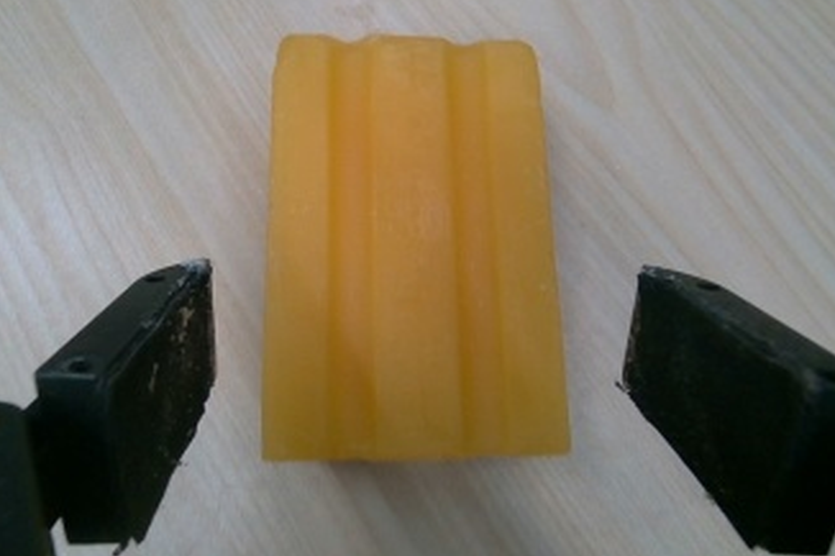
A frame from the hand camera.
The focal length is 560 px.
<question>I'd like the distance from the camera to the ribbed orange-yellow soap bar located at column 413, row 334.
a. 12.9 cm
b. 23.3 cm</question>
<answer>a. 12.9 cm</answer>
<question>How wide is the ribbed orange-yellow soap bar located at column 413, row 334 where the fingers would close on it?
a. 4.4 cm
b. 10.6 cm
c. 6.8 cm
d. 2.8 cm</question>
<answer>c. 6.8 cm</answer>
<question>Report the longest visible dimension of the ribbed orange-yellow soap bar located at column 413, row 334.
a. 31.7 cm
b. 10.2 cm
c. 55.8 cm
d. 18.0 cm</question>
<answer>b. 10.2 cm</answer>
